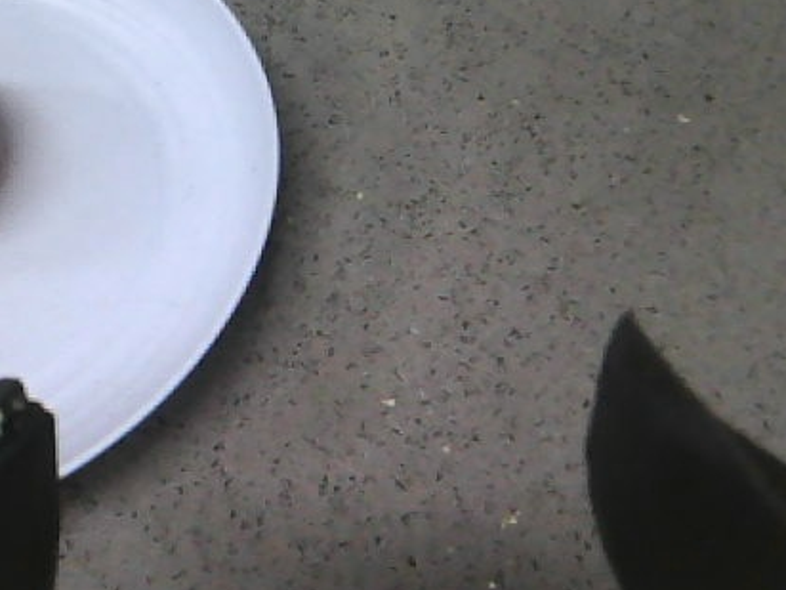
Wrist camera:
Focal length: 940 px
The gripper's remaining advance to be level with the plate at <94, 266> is 166 millimetres.
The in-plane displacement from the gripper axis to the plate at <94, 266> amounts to 67 millimetres to the left and 56 millimetres down.
